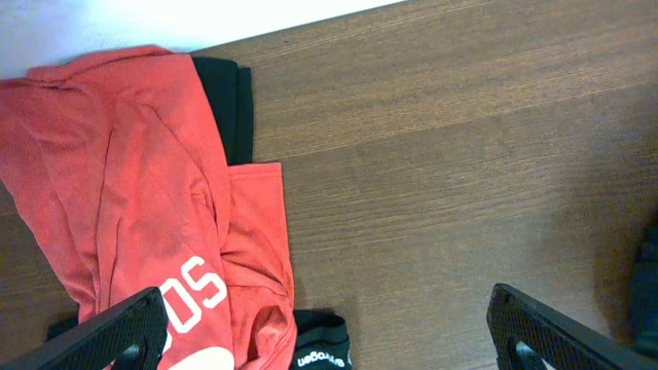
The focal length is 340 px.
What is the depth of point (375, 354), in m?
0.33
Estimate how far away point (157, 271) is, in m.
0.33
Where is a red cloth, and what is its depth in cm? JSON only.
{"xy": [147, 216], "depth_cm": 33.9}
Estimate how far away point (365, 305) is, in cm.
33.7
